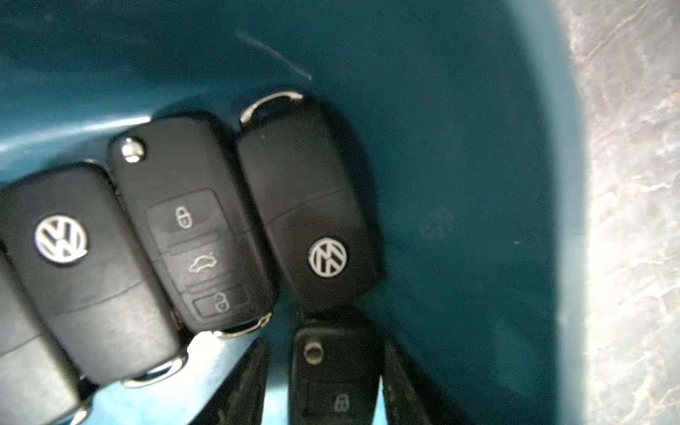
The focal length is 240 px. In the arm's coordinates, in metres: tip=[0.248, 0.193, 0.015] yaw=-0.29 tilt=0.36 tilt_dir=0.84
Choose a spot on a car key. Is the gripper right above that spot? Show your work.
Car key: at (336, 386)
Where the gripper would land: (328, 348)
Gap right in the image ≈ 0.001 m
Gap up in the image ≈ -0.006 m
Image right, in the arm's axes = (cos(yaw), sin(yaw)) = (cos(-0.29), sin(-0.29)) = (0.958, -0.286)
Image up, in the arm's axes = (-sin(yaw), cos(yaw)) = (0.286, 0.958)
Move = gap right × image right + gap up × image up = 0.001 × (0.958, -0.286) + (-0.006) × (0.286, 0.958) = (-0.001, -0.006) m
New position = tip + move = (0.248, 0.193) + (-0.001, -0.006) = (0.247, 0.187) m
Length of the move = √((-0.001)² + (-0.006)²) = 0.006 m
Lined up (within 0.02 m)? 0.006 < 0.02, so yes
